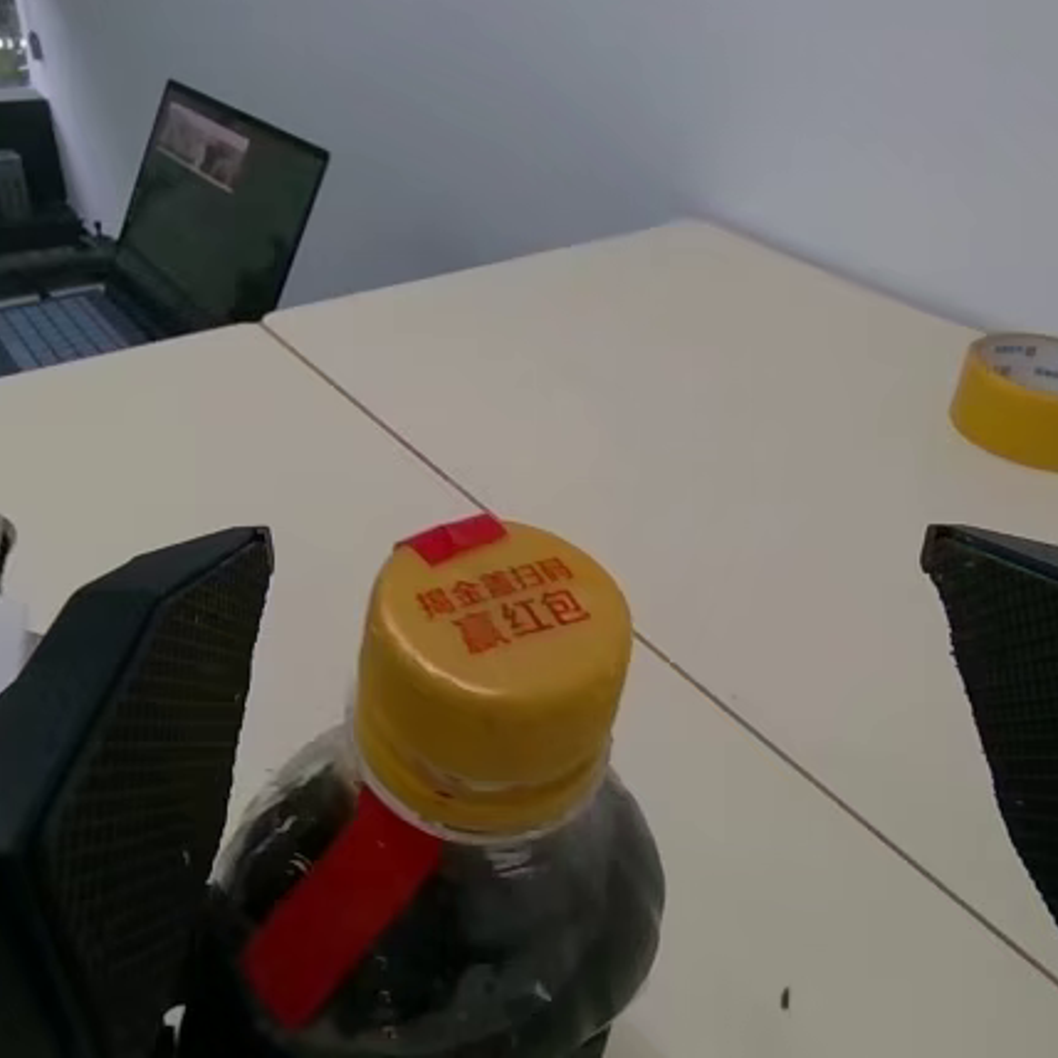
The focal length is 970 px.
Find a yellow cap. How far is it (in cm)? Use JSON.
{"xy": [498, 636], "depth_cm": 9.9}
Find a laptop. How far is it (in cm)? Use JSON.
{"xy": [228, 186], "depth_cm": 82.0}
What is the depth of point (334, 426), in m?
0.495
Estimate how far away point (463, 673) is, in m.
0.095
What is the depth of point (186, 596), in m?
0.080
